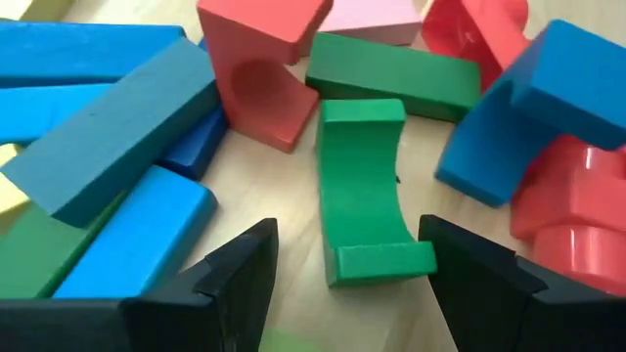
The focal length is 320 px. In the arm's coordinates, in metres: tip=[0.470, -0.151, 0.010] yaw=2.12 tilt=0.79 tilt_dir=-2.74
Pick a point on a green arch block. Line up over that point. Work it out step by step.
Green arch block: pixel (367, 196)
Going straight down, the gripper lands at: (344, 234)
Offset right in the picture ≈ 0.009 m
Offset up in the picture ≈ 0.014 m
Picture right, in the arm's axes = (cos(yaw), sin(yaw)) = (cos(2.12), sin(2.12)) = (-0.522, 0.853)
Picture up, in the arm's axes = (-sin(yaw), cos(yaw)) = (-0.853, -0.522)
Move = offset right × picture right + offset up × picture up = 0.009 × (-0.522, 0.853) + 0.014 × (-0.853, -0.522) = (-0.017, 0.000) m
Goal = tip + move = (0.470, -0.151) + (-0.017, 0.000) = (0.453, -0.151) m
Distance to move = √((-0.017)² + 0.000²) = 0.017 m
Lined up to begin with (within 0.02 m)? 0.017 < 0.02, so yes
